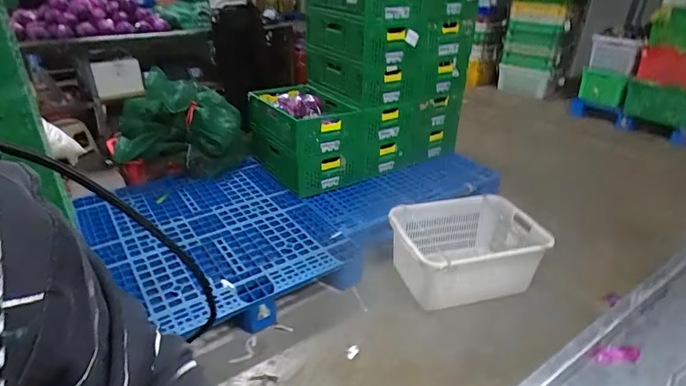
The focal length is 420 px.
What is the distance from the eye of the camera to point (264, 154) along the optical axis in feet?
7.063

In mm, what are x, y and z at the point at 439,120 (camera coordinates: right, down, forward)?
(532, -401, 2301)

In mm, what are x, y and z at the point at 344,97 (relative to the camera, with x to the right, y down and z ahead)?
(9, -465, 2041)

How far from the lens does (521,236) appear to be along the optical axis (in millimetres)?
1665

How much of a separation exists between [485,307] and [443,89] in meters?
1.114

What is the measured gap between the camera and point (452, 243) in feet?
6.328

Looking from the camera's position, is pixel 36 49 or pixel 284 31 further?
pixel 284 31

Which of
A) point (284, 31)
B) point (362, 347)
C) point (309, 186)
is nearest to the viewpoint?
point (362, 347)

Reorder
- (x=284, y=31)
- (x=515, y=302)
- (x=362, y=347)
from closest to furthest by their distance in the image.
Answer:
(x=362, y=347) → (x=515, y=302) → (x=284, y=31)

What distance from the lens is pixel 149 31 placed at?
7.417 feet

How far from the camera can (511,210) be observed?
1.778 m

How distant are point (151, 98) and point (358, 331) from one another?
1.458 meters

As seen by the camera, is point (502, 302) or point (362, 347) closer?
point (362, 347)

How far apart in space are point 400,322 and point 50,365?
1.606 metres

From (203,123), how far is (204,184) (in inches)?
12.03

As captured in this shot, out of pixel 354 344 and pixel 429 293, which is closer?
pixel 354 344

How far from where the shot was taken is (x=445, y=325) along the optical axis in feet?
5.218

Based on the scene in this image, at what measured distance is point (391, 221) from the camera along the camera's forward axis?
1692 millimetres

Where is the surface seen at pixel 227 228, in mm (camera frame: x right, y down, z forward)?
(-501, 154, 1809)

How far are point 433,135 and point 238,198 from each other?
3.716ft

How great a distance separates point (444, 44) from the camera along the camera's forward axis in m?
1.954

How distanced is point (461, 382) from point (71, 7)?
2.447m

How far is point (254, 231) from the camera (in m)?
1.799
